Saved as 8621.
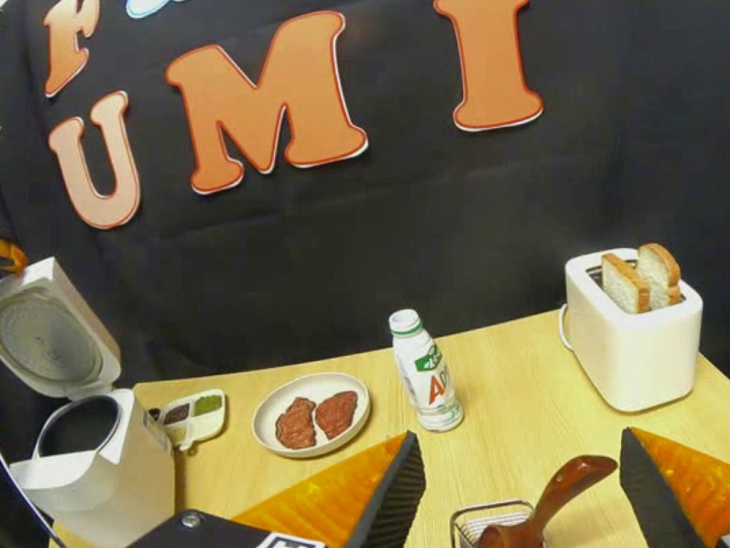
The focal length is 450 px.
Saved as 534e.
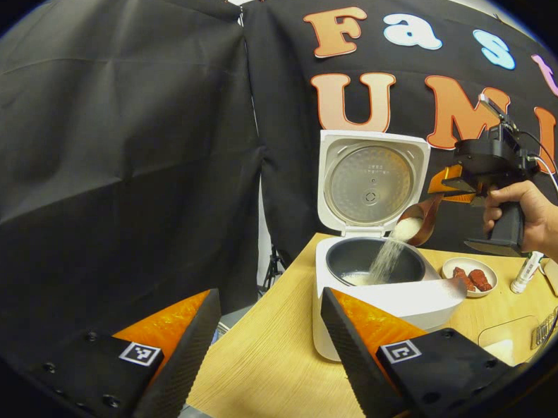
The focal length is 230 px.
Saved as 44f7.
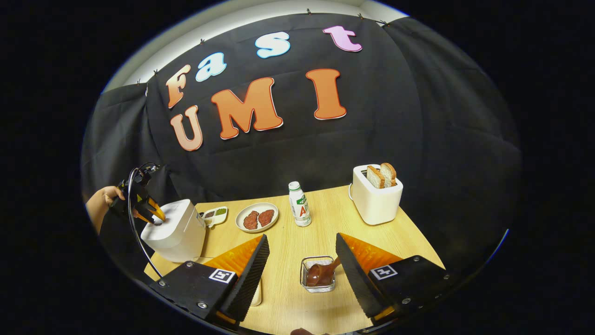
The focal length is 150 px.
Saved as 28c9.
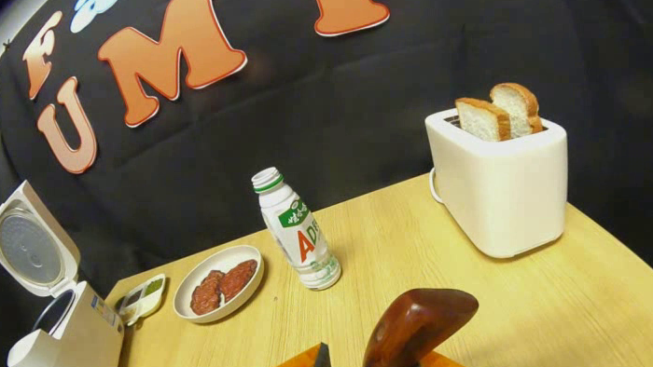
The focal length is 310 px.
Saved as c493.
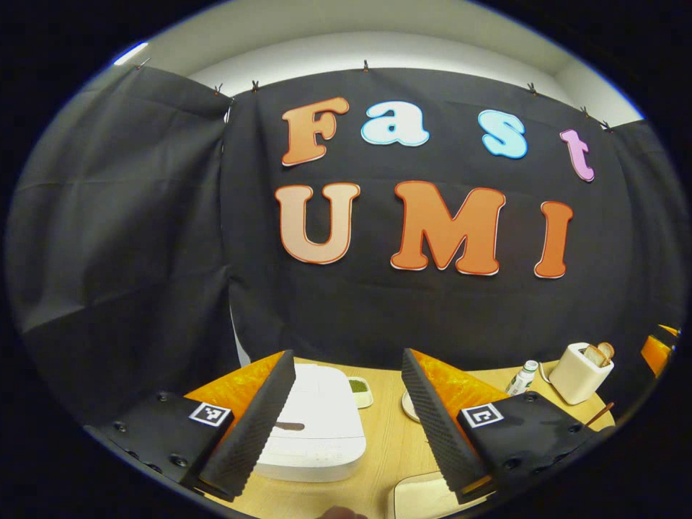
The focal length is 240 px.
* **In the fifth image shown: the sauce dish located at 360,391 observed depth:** 586 millimeters
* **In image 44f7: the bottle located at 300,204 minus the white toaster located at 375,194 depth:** 103 millimeters
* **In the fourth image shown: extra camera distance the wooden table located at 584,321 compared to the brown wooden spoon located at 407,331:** 81 millimeters
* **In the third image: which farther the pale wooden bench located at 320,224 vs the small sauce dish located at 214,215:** the small sauce dish
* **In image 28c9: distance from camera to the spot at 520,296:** 236 millimeters
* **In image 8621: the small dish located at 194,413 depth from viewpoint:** 742 millimeters
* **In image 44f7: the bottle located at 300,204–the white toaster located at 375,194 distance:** 237 millimeters
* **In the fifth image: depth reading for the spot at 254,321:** 1012 millimeters
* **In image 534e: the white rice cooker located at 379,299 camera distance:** 274 millimeters
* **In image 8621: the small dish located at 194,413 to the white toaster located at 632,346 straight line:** 735 millimeters
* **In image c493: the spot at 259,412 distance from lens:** 75 millimeters
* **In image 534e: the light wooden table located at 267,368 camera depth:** 306 millimeters
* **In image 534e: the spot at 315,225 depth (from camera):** 1075 millimeters
